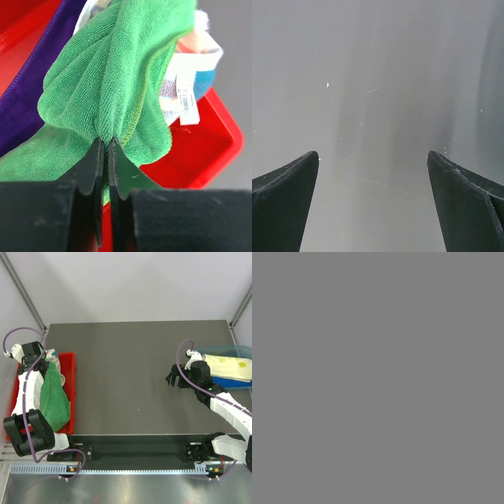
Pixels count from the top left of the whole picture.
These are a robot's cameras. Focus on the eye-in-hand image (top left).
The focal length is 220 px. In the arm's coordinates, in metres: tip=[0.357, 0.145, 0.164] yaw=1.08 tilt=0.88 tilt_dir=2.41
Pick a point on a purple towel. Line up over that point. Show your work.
Purple towel: pixel (13, 120)
Spot straight below the gripper: (76, 126)
Gap right in the image ~ -0.076 m
Gap up in the image ~ 0.009 m
Image right, in the arm's axes = (cos(yaw), sin(yaw)) = (cos(1.08), sin(1.08)) = (0.471, 0.882)
Image up, in the arm's axes = (-sin(yaw), cos(yaw)) = (-0.882, 0.471)
Move = gap right * image right + gap up * image up = -0.076 * (0.471, 0.882) + 0.009 * (-0.882, 0.471) = (-0.044, -0.063) m
New position = tip + move = (0.357, 0.145) + (-0.044, -0.063) = (0.313, 0.082) m
Distance to move = sqrt((-0.044)**2 + (-0.063)**2) = 0.077 m
Already lined up (within 0.02 m)? 0.077 >= 0.02, so no
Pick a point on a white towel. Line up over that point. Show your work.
White towel: pixel (188, 72)
Spot straight below the gripper: (76, 126)
Gap right in the image ~ 0.093 m
Gap up in the image ~ 0.058 m
Image right, in the arm's axes = (cos(yaw), sin(yaw)) = (cos(1.08), sin(1.08)) = (0.471, 0.882)
Image up, in the arm's axes = (-sin(yaw), cos(yaw)) = (-0.882, 0.471)
Move = gap right * image right + gap up * image up = 0.093 * (0.471, 0.882) + 0.058 * (-0.882, 0.471) = (-0.007, 0.109) m
New position = tip + move = (0.357, 0.145) + (-0.007, 0.109) = (0.350, 0.254) m
Distance to move = sqrt((-0.007)**2 + 0.109**2) = 0.109 m
Already lined up (within 0.02 m)? 0.109 >= 0.02, so no
